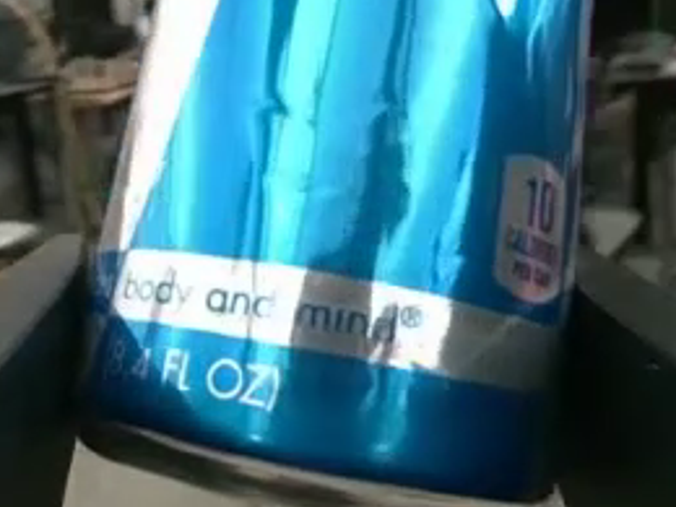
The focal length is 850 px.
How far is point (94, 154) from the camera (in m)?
4.698
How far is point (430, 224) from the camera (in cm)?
8.3
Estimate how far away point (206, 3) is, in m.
0.094
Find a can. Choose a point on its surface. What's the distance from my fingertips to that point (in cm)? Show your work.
Where the fingertips would meet: pixel (305, 285), depth ~ 11.0 cm
Can: pixel (334, 263), depth ~ 8.1 cm
Ahead = object depth - fingertip depth = 8.1 - 11.0 = -2.9 cm
Right of the fingertips ~ 0.0 cm
Down from the fingertips ~ -0.7 cm
Total distance = sqrt(ahead**2 + right**2 + down**2) = sqrt((-2.9)**2 + 0.0**2 + (-0.7)**2) = 3.0 cm
